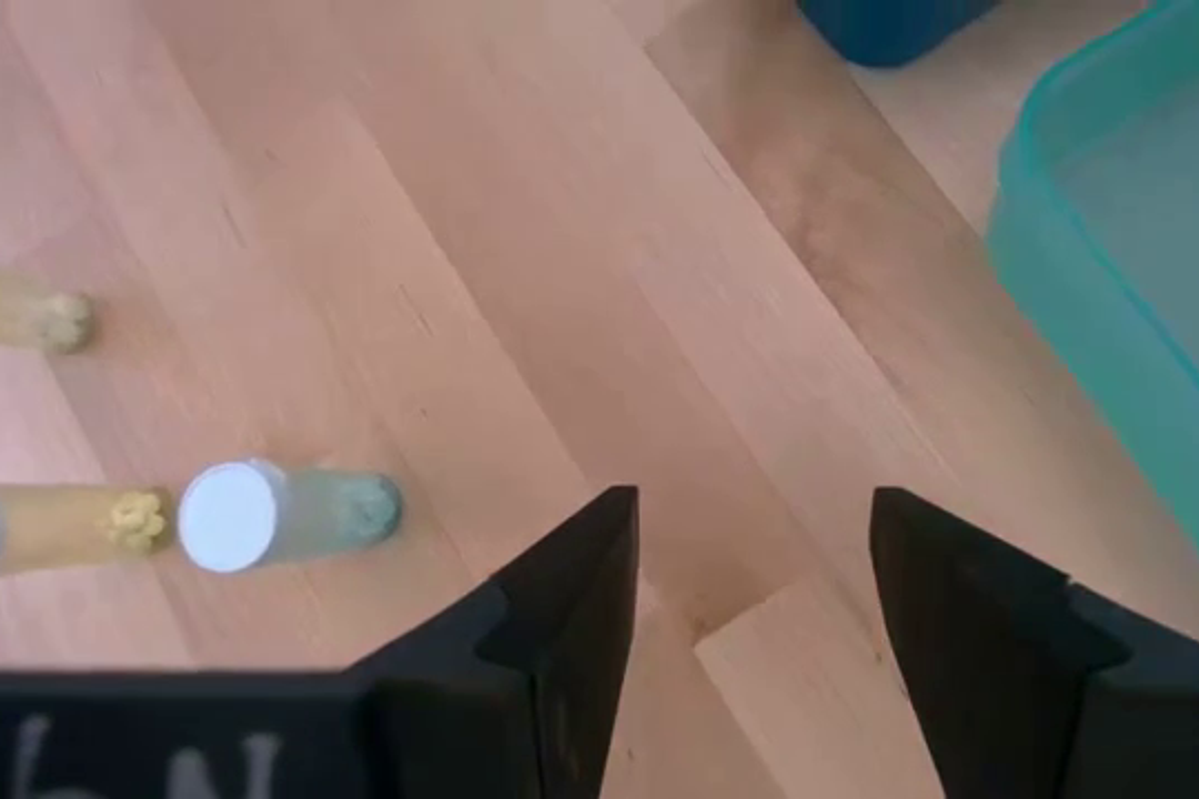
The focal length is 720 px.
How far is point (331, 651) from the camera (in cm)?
22.0
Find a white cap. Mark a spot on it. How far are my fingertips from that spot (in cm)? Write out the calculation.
Where the fingertips would meet: at (764, 524), depth ≈ 10.9 cm
White cap: at (234, 500), depth ≈ 16.6 cm
Forward = object depth − fingertip depth = 16.6 − 10.9 = 5.7 cm
Right of the fingertips ≈ -11.8 cm
Down from the fingertips ≈ 0.5 cm
Total distance = √(forward² + right² + down²) = √(5.7² + (-11.8)² + 0.5²) = 13.1 cm
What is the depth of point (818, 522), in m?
0.205
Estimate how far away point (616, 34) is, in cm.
23.2
